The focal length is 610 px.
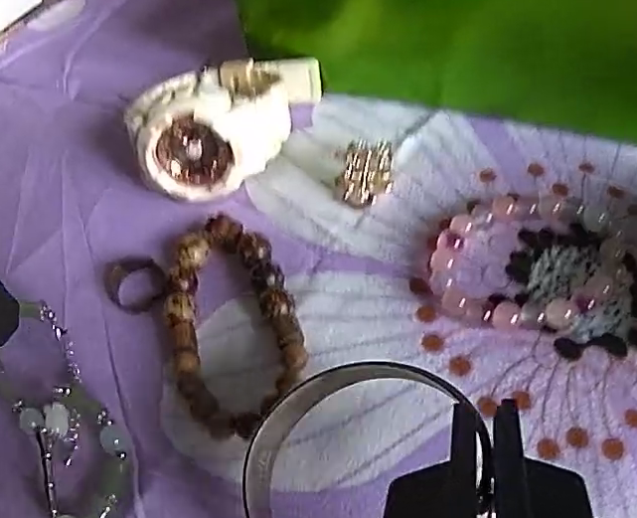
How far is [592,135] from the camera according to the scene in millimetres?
204

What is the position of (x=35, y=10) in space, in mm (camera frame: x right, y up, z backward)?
(-238, 189, -423)

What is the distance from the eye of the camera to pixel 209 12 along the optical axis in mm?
326

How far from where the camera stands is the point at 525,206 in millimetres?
190

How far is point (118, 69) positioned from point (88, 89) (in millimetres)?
20

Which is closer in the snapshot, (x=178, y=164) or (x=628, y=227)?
(x=628, y=227)

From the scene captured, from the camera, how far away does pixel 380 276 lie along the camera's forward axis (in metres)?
0.186

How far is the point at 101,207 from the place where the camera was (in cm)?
23.5

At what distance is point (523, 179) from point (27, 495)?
7.58 inches

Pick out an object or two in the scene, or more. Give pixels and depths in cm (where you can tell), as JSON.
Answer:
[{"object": "pink bead bracelet", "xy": [488, 255]}, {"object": "silver bangle", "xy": [299, 414]}, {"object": "small dark ring", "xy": [135, 284]}, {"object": "open green box", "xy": [597, 46], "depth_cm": 17.4}, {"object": "cream watch", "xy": [205, 125], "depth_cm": 20.4}, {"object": "brown bead bracelet", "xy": [235, 314]}]

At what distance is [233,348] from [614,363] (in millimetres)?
110

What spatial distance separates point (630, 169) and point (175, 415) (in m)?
0.170

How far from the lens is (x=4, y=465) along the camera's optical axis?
0.172 meters

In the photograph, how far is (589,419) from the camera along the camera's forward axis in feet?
0.464

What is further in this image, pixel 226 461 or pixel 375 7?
pixel 375 7

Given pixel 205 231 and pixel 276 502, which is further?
pixel 205 231

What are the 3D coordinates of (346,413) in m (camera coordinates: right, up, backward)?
(0.006, -0.041, -0.160)

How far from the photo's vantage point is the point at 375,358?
169 millimetres
